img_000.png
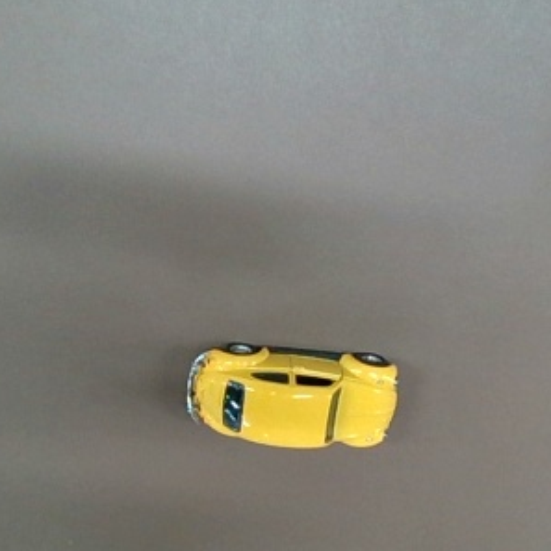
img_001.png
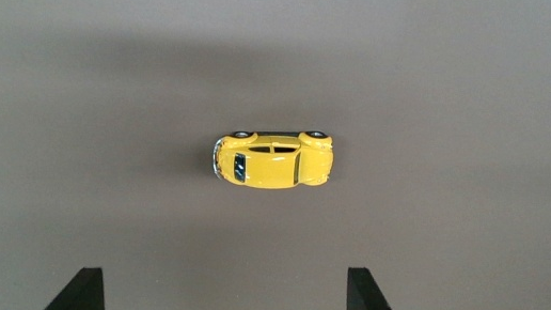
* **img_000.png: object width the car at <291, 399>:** 2.0 in.
